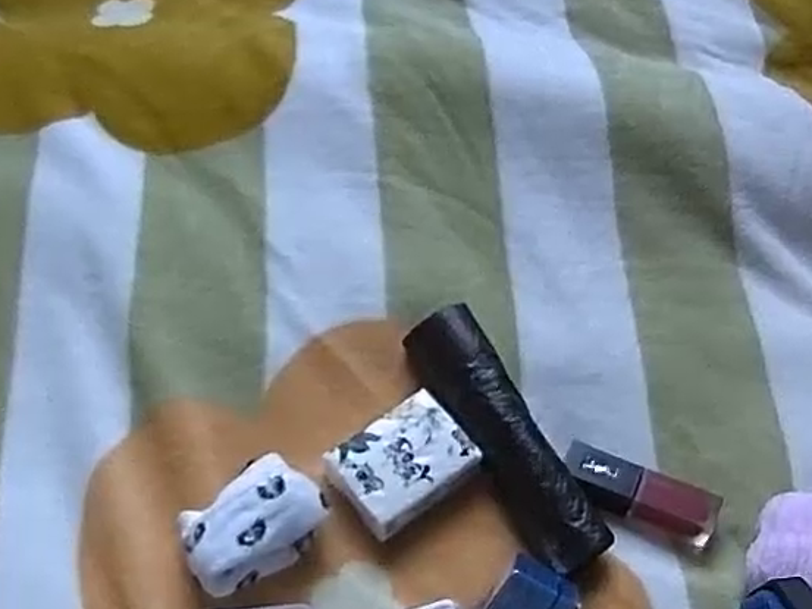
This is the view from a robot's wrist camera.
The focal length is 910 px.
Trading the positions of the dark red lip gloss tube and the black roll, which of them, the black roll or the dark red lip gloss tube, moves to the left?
the dark red lip gloss tube
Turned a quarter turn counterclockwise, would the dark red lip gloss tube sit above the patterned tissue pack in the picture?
yes
